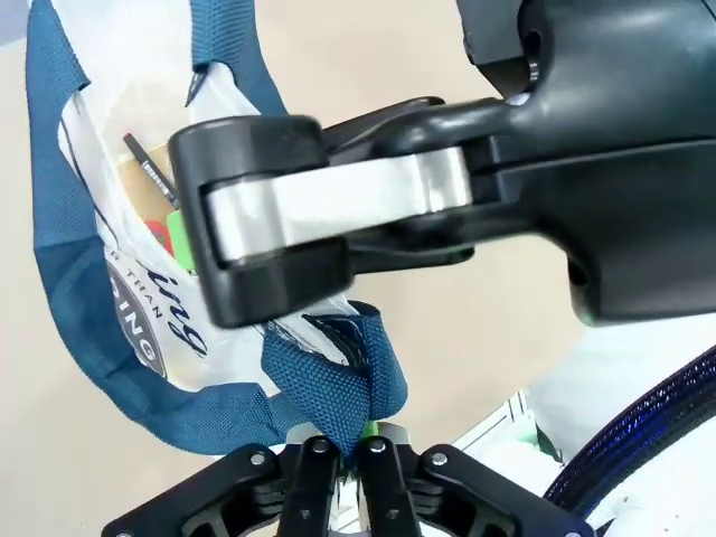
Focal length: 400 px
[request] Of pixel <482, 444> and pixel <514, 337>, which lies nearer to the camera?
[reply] Looks like pixel <514, 337>.
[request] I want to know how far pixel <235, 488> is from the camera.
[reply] Roughly 8.9 cm from the viewpoint.
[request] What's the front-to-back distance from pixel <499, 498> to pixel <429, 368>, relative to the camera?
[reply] That's about 39.9 cm.
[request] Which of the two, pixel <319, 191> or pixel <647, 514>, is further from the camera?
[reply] Pixel <647, 514> lies farther out.
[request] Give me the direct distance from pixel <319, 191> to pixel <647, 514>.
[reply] It's about 60.6 cm.
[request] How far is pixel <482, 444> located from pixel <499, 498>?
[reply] Looks like 67.5 cm.
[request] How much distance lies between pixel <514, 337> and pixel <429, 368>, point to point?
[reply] Looks like 16.1 cm.
